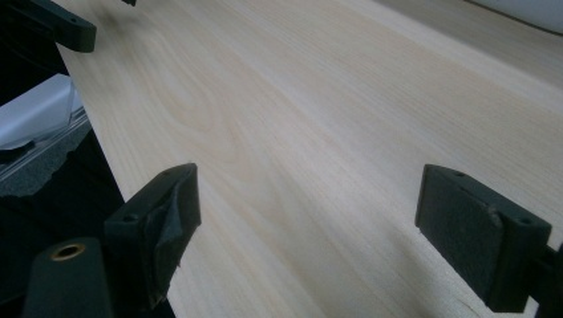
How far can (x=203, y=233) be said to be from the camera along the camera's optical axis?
14.4 centimetres

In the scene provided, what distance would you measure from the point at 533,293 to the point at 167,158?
0.549ft

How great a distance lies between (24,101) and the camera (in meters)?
1.309

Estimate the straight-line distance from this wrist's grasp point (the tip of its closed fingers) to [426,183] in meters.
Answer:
0.043

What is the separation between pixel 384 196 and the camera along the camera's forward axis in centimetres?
13.4

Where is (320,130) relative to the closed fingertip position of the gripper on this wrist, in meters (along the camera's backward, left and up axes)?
(-0.047, -0.013, 0.022)

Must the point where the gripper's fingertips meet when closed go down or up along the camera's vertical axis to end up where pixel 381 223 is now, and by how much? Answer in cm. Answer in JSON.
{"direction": "down", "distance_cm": 2.2}

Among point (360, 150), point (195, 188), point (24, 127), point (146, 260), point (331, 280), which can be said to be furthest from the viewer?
point (24, 127)

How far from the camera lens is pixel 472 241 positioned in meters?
0.071

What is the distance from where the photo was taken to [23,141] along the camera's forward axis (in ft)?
3.920

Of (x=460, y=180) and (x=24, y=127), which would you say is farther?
(x=24, y=127)

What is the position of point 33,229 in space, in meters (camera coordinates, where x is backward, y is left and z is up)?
(-0.259, 0.223, -0.064)

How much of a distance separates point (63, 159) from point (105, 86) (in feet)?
3.696

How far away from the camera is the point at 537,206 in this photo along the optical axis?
4.65 inches

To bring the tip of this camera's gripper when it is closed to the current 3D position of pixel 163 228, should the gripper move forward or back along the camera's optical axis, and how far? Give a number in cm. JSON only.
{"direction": "back", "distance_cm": 4.1}

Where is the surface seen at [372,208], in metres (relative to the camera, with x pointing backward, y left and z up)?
(-0.132, -0.042, -0.023)

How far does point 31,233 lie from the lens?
255 millimetres

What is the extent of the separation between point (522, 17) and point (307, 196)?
6.28 inches

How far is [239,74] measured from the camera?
0.194 meters

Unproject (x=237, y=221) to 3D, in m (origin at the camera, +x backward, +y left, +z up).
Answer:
(-0.144, 0.022, -0.031)

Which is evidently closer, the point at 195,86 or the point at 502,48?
the point at 502,48

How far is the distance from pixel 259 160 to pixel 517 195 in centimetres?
11.9

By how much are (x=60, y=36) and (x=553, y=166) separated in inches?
10.99

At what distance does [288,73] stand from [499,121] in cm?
11.7

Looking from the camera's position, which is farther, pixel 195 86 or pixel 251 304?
pixel 195 86

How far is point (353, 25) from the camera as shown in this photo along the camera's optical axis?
19.3 centimetres

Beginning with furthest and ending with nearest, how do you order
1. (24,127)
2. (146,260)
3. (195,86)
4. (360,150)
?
(24,127) > (195,86) > (360,150) > (146,260)
